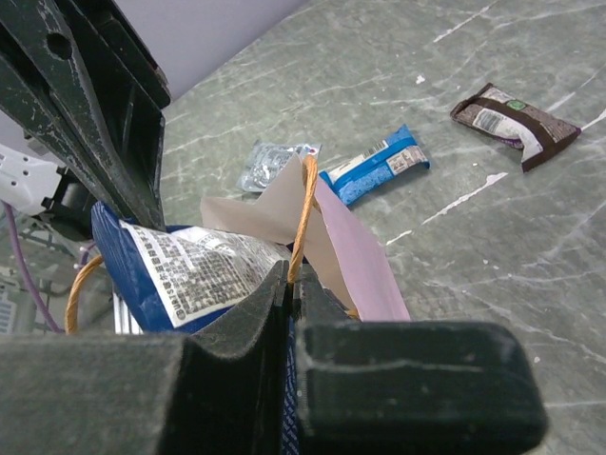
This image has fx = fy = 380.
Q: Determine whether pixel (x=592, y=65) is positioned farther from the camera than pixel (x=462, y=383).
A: Yes.
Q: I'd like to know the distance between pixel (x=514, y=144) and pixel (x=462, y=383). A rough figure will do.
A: 0.41 m.
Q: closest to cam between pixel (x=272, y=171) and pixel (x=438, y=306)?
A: Pixel (x=438, y=306).
